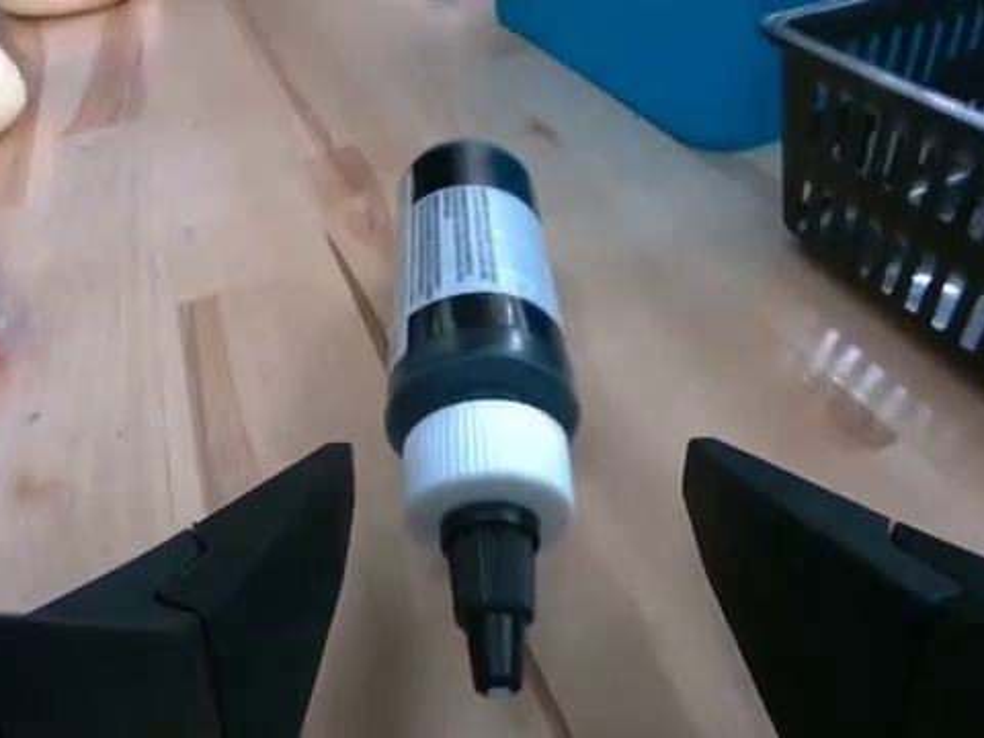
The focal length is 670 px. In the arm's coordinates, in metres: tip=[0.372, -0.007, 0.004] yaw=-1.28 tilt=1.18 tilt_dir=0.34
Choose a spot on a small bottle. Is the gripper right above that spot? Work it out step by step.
Small bottle: at (482, 413)
Spot straight below the gripper: (538, 477)
Offset right in the image ~ -0.008 m
Offset up in the image ~ 0.002 m
Image right, in the arm's axes = (cos(yaw), sin(yaw)) = (cos(-1.28), sin(-1.28)) = (0.287, -0.958)
Image up, in the arm's axes = (-sin(yaw), cos(yaw)) = (0.958, 0.287)
Move = offset right * image right + offset up * image up = -0.008 * (0.287, -0.958) + 0.002 * (0.958, 0.287) = (0.000, 0.008) m
Target = tip + move = (0.372, -0.007) + (0.000, 0.008) = (0.372, 0.001) m
Distance to move = sqrt(0.000**2 + 0.008**2) = 0.008 m
Lined up (within 0.02 m)? 0.008 < 0.02, so yes
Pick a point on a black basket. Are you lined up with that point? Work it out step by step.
Black basket: at (956, 144)
Spot straight below the gripper: (538, 477)
Offset right in the image ~ 0.079 m
Offset up in the image ~ 0.046 m
Image right, in the arm's axes = (cos(yaw), sin(yaw)) = (cos(-1.28), sin(-1.28)) = (0.287, -0.958)
Image up, in the arm's axes = (-sin(yaw), cos(yaw)) = (0.958, 0.287)
Move = offset right * image right + offset up * image up = 0.079 * (0.287, -0.958) + 0.046 * (0.958, 0.287) = (0.067, -0.062) m
Target = tip + move = (0.372, -0.007) + (0.067, -0.062) = (0.439, -0.069) m
Distance to move = sqrt(0.067**2 + (-0.062)**2) = 0.091 m
Lined up (within 0.02 m)? 0.091 >= 0.02, so no
